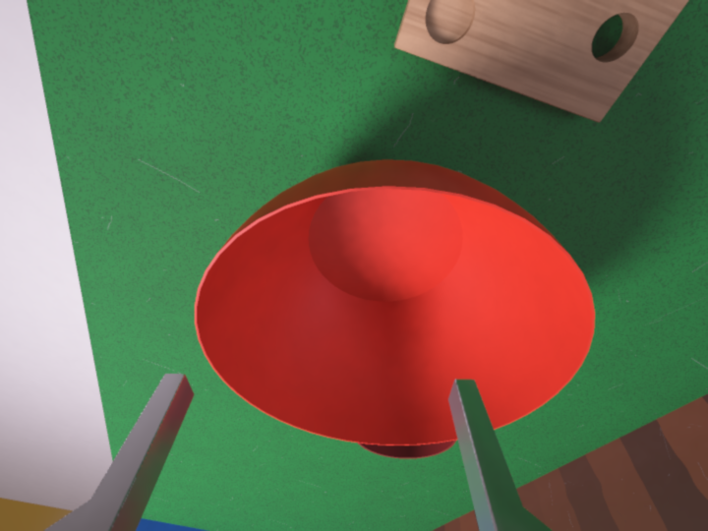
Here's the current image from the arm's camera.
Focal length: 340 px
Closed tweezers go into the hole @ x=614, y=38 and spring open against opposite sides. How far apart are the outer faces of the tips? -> 2.3 cm
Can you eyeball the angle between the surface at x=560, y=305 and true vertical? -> 10°
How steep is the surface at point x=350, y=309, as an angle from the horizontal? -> 56°
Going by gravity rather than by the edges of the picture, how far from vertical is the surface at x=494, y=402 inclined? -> 7°
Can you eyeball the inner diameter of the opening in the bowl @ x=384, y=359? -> 22.8 cm
